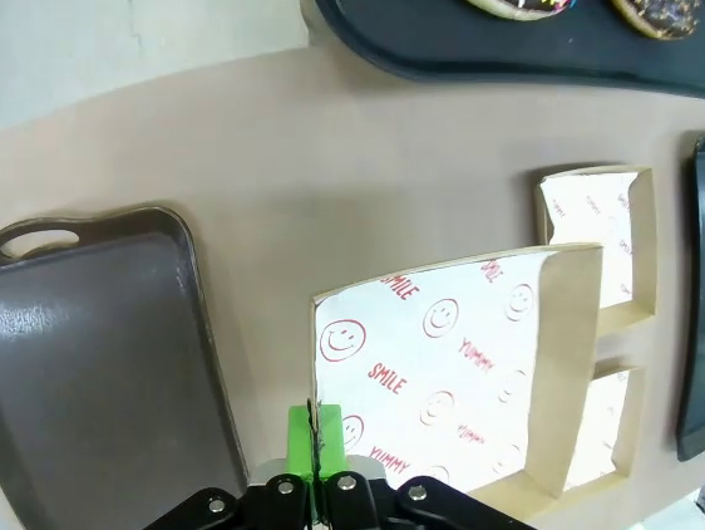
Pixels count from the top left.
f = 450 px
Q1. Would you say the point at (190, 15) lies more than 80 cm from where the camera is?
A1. no

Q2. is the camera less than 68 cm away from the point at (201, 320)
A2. yes

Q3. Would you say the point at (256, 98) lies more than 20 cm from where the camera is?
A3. yes

